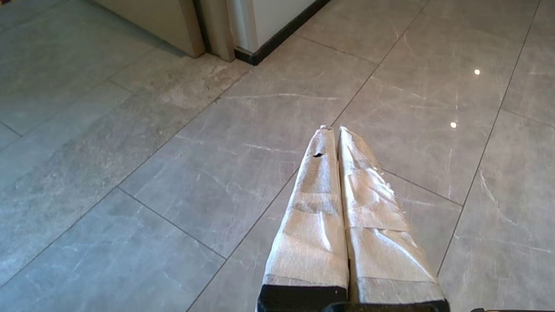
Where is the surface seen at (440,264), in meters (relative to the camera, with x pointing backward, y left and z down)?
(-0.736, -0.360, 0.240)

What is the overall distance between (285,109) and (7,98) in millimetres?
914

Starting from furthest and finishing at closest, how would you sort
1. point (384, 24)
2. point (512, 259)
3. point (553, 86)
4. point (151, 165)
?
1. point (384, 24)
2. point (553, 86)
3. point (151, 165)
4. point (512, 259)

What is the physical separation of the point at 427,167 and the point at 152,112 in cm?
82.7

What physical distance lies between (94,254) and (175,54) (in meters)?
0.769

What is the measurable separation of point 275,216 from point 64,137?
68.6 cm

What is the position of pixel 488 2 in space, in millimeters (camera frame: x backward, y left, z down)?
(-1419, -908, -661)

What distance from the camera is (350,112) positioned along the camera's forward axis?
105.0 cm

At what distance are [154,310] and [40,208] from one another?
0.425 metres

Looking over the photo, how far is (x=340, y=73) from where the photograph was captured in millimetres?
1174

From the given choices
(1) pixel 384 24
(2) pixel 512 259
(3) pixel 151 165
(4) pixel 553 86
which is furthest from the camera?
(1) pixel 384 24

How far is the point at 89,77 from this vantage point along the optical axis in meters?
1.236

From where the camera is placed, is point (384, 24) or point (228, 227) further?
point (384, 24)

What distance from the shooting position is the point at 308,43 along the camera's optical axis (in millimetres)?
1294

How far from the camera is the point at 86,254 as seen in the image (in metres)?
0.811

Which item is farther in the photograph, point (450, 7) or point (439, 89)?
point (450, 7)

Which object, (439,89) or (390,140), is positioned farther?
(439,89)

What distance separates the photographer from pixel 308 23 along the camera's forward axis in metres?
1.383

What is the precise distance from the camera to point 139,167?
0.963m

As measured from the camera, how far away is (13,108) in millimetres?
1152

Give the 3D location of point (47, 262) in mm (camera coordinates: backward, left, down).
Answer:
(-807, 513, 239)

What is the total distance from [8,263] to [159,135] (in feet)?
1.485

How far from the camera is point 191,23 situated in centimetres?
116.5
